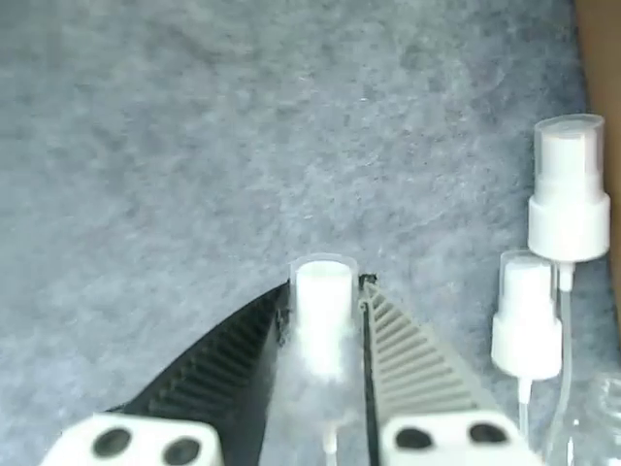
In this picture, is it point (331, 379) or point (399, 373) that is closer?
point (399, 373)

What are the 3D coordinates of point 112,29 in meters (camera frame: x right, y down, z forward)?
(-0.065, -0.066, 0.144)

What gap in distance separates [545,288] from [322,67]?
3.99 inches

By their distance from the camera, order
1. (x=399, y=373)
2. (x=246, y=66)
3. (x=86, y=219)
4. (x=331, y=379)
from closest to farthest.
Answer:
(x=399, y=373)
(x=331, y=379)
(x=246, y=66)
(x=86, y=219)

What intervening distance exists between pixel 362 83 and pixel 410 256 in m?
0.06

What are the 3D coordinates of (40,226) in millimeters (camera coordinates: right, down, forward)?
(-107, -2, 174)

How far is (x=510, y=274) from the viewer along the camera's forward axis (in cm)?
14.5

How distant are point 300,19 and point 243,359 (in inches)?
4.03

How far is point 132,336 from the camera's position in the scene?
18.7cm

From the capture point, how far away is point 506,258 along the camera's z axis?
0.16 metres

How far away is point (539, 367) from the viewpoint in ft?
0.48

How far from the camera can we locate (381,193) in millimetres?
153

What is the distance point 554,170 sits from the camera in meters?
0.13

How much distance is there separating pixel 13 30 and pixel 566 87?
0.18 metres

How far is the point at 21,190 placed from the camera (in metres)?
0.17

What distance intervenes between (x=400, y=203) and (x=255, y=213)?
5.2 cm

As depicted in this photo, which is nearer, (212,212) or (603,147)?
(603,147)

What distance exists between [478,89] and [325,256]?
7.1cm

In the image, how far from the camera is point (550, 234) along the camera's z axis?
0.439ft

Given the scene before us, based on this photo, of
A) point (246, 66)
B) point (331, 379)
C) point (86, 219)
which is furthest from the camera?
point (86, 219)

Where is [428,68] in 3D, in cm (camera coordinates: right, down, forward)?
(3.7, -5.1, 13.7)

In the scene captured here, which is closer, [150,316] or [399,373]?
[399,373]

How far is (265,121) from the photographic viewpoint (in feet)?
0.49
